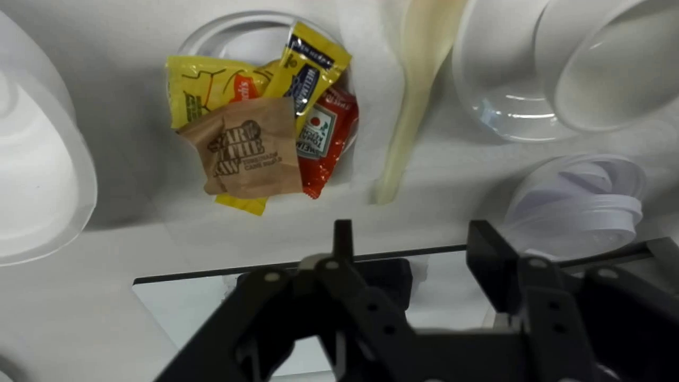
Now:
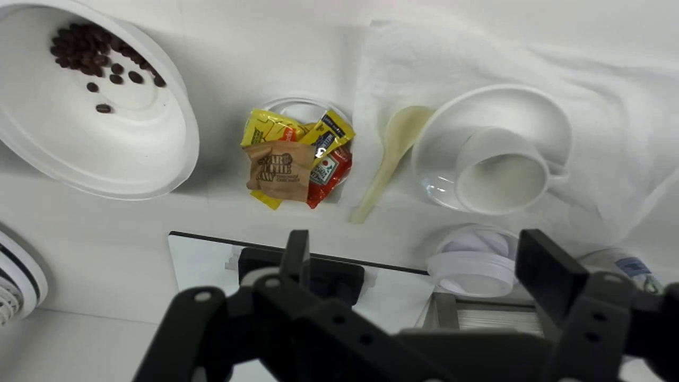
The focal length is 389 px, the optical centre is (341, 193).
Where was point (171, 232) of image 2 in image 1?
[135, 281]
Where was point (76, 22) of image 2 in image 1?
out of view
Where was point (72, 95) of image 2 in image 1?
out of view
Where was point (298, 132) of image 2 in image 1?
[257, 83]
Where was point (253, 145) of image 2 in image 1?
[193, 123]
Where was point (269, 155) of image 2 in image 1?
[223, 131]
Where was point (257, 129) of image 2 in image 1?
[188, 94]
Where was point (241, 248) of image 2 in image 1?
[235, 277]
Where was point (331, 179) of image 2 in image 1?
[331, 146]
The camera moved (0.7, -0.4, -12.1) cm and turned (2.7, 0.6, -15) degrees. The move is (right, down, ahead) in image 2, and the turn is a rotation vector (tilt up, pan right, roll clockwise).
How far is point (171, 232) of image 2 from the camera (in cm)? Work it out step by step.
In image 1: (135, 281)
Lens distortion: small
With the camera's turn undone = (135, 281) rotated by (-2.7, -0.6, 15) degrees = (110, 243)
Disparity in x = 110 - 171 = -61 px
Pixels from centre = 110 - 341 = -231 px
Depth = (focal length * move right - pixels from centre * move ahead) / disparity = (389 * 0.7 - (-231) * (-12.1)) / (-61) = (272.3 - 2795.1) / (-61) = -2522.8 / (-61) = 41.4 cm
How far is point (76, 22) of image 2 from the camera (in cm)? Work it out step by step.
In image 1: out of view, so can't triangulate
Estimated depth ≈ 27.2 cm
